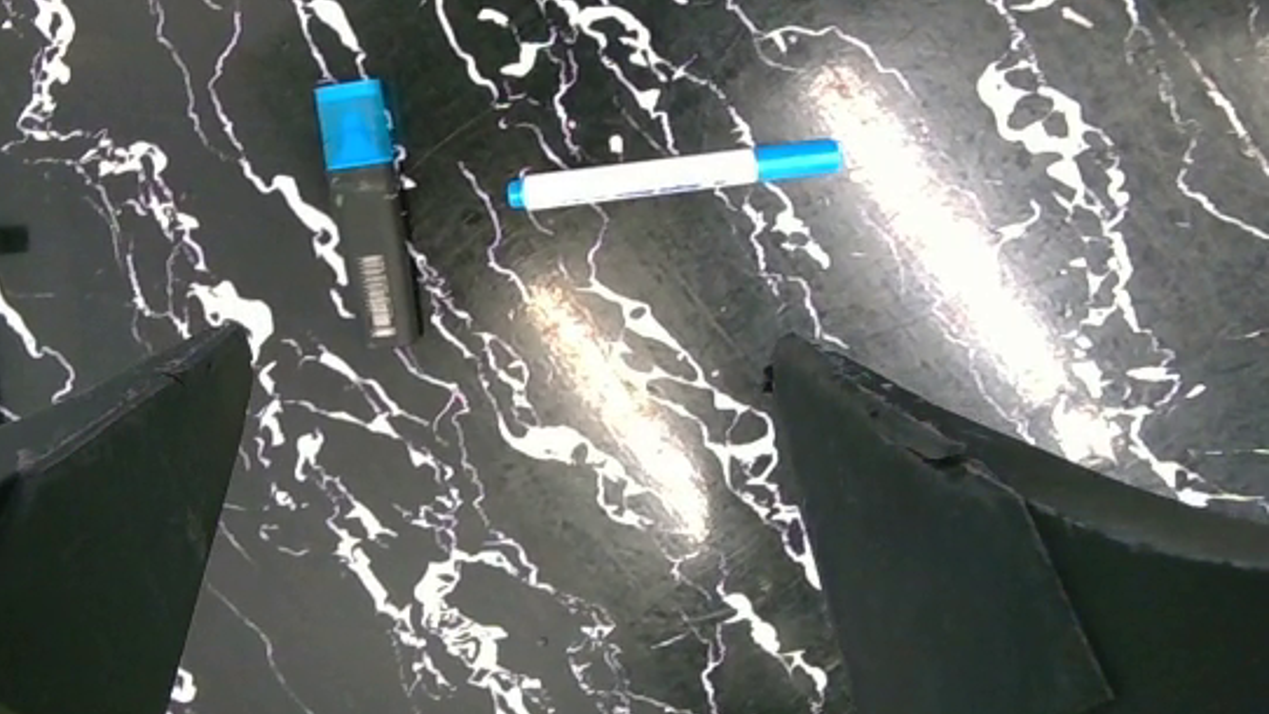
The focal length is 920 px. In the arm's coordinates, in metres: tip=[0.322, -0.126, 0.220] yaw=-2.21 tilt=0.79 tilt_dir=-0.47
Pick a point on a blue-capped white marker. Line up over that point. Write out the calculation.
Blue-capped white marker: at (804, 158)
Where the gripper would land: (606, 227)
Error right in the image ≈ 0.072 m
Error up in the image ≈ 0.029 m
Image right, in the arm's axes = (cos(yaw), sin(yaw)) = (cos(-2.21), sin(-2.21)) = (-0.597, -0.803)
Image up, in the arm's axes = (-sin(yaw), cos(yaw)) = (0.803, -0.597)
Move = error right × image right + error up × image up = 0.072 × (-0.597, -0.803) + 0.029 × (0.803, -0.597) = (-0.020, -0.075) m
Goal = tip + move = (0.322, -0.126) + (-0.020, -0.075) = (0.302, -0.201) m
Length of the move = √((-0.020)² + (-0.075)²) = 0.078 m
Lined up before moving (within 0.02 m)? 0.078 ≥ 0.02, so no
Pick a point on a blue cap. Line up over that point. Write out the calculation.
Blue cap: at (350, 108)
Where the gripper would land: (606, 227)
Error right in the image ≈ -0.098 m
Error up in the image ≈ 0.044 m
Image right, in the arm's axes = (cos(yaw), sin(yaw)) = (cos(-2.21), sin(-2.21)) = (-0.597, -0.803)
Image up, in the arm's axes = (-sin(yaw), cos(yaw)) = (0.803, -0.597)
Move = error right × image right + error up × image up = -0.098 × (-0.597, -0.803) + 0.044 × (0.803, -0.597) = (0.094, 0.052) m
Goal = tip + move = (0.322, -0.126) + (0.094, 0.052) = (0.416, -0.074) m
Length of the move = √(0.094² + 0.052²) = 0.107 m
Lined up before moving (within 0.02 m)? 0.107 ≥ 0.02, so no
